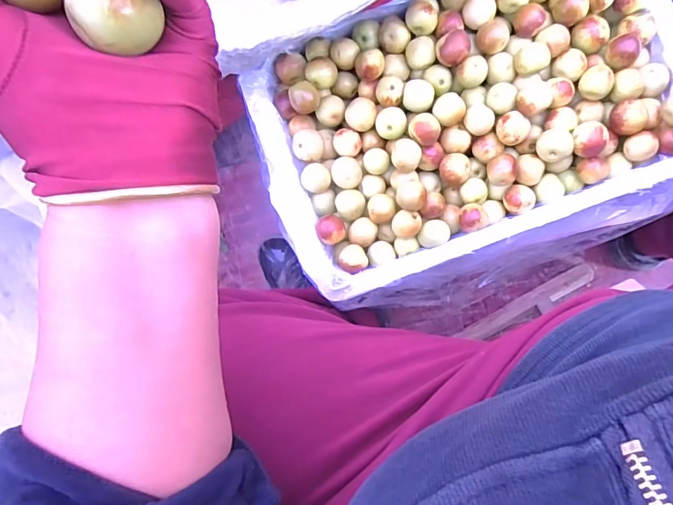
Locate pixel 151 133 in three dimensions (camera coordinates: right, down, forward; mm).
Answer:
(-71, -46, 171)

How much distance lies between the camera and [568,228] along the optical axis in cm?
42.7

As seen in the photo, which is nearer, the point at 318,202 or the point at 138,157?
the point at 138,157

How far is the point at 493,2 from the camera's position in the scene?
1.332 feet

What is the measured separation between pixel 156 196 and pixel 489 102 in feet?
1.15

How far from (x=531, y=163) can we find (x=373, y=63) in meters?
0.19

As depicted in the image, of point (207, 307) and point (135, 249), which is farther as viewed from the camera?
point (207, 307)

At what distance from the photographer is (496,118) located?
16.43 inches

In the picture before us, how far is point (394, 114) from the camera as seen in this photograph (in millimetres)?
430

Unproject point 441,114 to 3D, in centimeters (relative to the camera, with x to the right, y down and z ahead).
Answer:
(10.6, -13.9, 41.6)

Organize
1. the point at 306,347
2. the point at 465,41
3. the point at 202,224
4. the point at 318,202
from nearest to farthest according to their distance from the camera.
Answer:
the point at 202,224 < the point at 306,347 < the point at 465,41 < the point at 318,202

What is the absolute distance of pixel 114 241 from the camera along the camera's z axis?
0.567 ft

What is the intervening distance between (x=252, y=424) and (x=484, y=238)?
279 millimetres

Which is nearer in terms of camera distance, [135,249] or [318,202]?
[135,249]

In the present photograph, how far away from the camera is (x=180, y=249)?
0.608 ft

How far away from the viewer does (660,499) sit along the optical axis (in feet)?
0.39

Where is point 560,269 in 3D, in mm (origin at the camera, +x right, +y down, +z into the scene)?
(345, 25, 628)

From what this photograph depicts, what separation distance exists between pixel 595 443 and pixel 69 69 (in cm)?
22.3

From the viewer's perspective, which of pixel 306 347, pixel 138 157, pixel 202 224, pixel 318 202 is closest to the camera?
pixel 138 157

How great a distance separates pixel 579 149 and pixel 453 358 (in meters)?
0.24

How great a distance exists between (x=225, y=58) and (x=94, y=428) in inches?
12.54

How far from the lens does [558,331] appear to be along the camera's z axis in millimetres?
270

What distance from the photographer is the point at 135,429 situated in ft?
0.58
